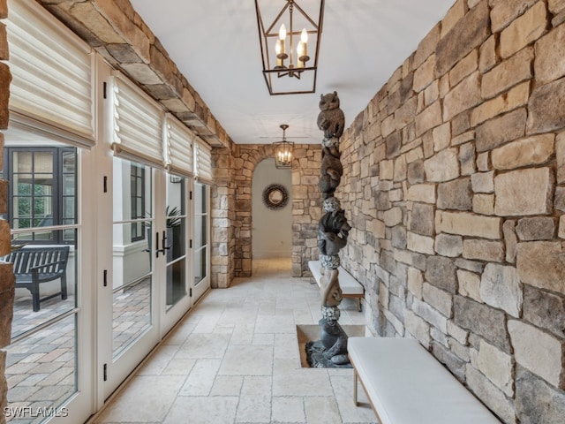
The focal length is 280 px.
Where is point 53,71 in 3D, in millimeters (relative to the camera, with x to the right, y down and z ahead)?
(-1171, -720, 1439)

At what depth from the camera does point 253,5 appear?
1.65 metres

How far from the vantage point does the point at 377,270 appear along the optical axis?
2.83 meters

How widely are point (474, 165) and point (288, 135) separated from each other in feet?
11.4

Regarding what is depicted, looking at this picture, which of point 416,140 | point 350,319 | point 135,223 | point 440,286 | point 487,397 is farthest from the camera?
point 350,319

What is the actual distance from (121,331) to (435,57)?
297 cm

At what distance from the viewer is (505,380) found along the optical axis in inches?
47.6

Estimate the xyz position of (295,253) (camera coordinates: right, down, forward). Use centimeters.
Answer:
(24, 76, 524)

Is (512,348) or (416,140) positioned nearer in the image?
(512,348)

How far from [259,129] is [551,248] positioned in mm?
3727

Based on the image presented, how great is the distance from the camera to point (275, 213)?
7.55 metres

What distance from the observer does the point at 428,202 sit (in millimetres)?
1849

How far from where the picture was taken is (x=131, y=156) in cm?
212

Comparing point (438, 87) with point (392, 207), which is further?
point (392, 207)

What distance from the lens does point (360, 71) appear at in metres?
2.45

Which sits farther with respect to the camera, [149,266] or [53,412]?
[149,266]

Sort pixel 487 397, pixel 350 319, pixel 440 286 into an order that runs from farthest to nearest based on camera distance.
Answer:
1. pixel 350 319
2. pixel 440 286
3. pixel 487 397

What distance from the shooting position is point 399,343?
188cm

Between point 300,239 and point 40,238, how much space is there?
4111 millimetres

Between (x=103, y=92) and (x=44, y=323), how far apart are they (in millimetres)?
1427

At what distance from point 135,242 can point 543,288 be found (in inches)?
104

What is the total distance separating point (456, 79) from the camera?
1.55 meters

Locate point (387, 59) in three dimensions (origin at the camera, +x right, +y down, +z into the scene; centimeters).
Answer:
(83, -120, 222)
